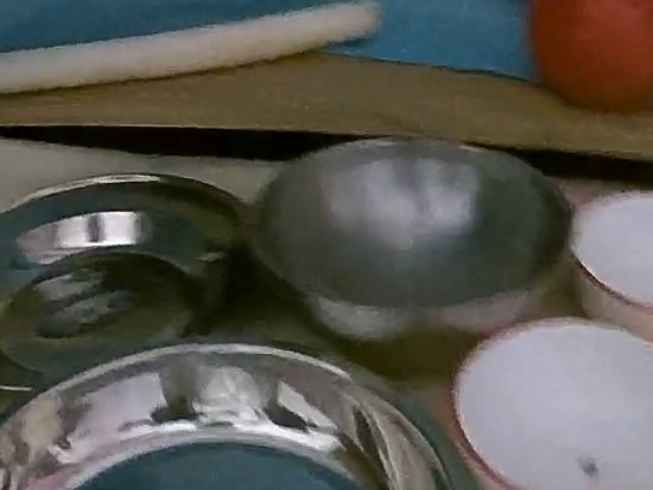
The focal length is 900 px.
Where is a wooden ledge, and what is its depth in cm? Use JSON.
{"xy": [420, 105], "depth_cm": 37.8}
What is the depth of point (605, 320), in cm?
31.7
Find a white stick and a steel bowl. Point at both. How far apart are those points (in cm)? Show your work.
White stick: at (143, 51), depth: about 41.7 cm
Steel bowl: at (420, 231), depth: about 35.9 cm
Gap in the image plane: about 15.1 cm
Depth gap = 41.7 - 35.9 = 5.8 cm
Total distance = sqrt(gap in the image plane^2 + depth gap^2) = sqrt(15.1^2 + 5.8^2) = 16.2 cm
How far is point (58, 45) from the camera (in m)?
0.450
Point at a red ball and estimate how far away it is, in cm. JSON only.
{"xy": [606, 9], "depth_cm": 32.5}
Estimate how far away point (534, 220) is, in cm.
33.0
